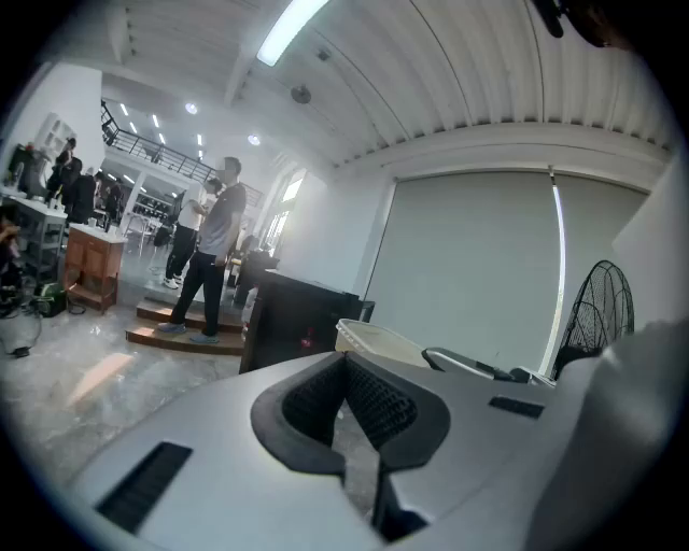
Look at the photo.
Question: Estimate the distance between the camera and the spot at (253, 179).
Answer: approximately 3.79 m

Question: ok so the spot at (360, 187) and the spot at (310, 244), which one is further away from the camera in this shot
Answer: the spot at (310, 244)

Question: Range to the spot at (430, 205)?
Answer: approximately 1.78 m

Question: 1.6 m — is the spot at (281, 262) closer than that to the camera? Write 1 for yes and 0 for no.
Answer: 0

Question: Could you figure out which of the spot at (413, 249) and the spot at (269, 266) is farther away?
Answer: the spot at (269, 266)

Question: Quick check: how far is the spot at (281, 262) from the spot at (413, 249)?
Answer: approximately 2.67 m

